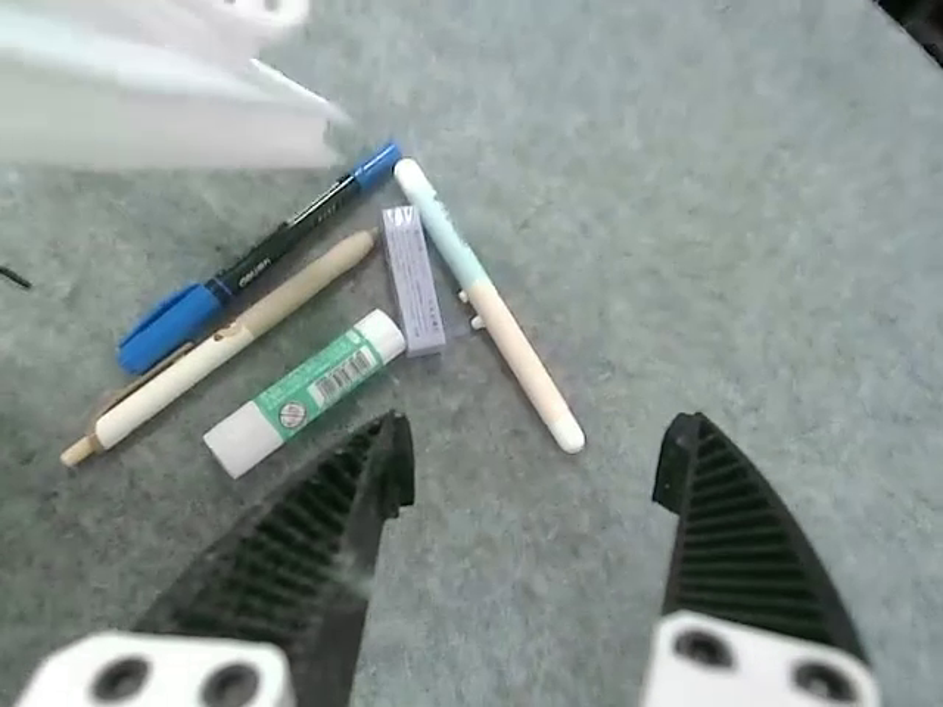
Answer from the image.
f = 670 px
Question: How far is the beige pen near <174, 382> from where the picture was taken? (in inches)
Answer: Approximately 9.7 in.

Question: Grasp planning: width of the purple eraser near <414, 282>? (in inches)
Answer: Close to 0.6 in.

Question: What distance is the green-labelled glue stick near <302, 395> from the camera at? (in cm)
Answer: Somewhere near 24.9 cm.

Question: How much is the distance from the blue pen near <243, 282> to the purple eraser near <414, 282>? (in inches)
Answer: Around 2.6 in.

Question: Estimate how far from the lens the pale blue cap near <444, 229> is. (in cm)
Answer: The camera is 28.0 cm from the pale blue cap near <444, 229>.

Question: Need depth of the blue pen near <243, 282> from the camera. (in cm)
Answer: Maybe 26.4 cm.

